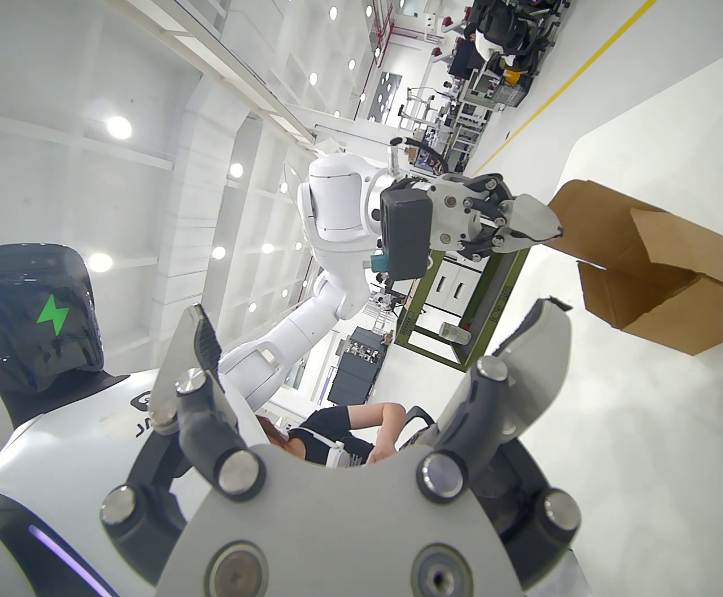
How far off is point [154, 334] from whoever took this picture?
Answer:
421.8 centimetres
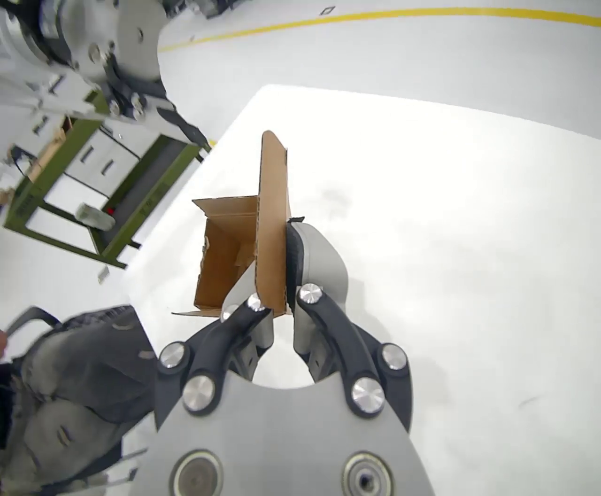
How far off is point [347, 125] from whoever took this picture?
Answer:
38.6 centimetres
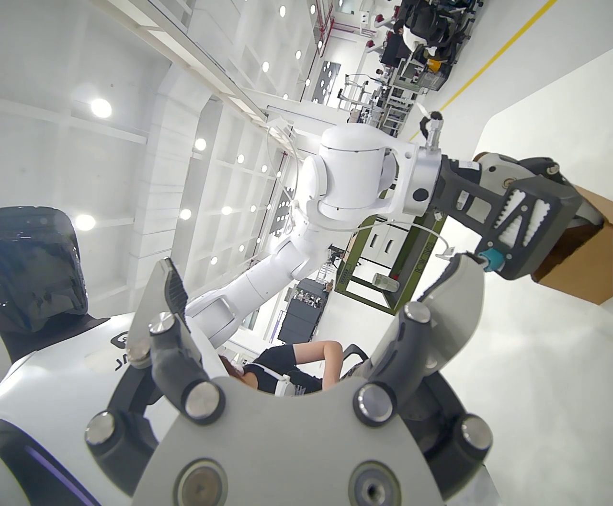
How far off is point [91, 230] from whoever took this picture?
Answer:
350.4 centimetres
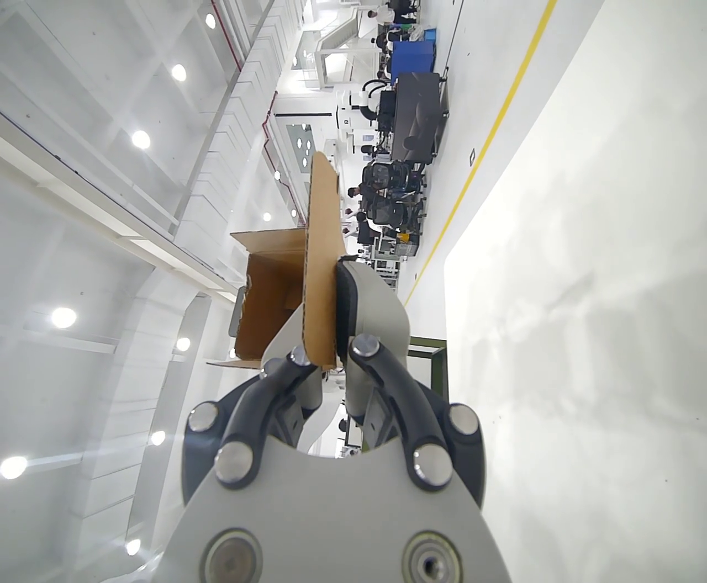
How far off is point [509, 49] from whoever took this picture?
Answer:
160.9 centimetres
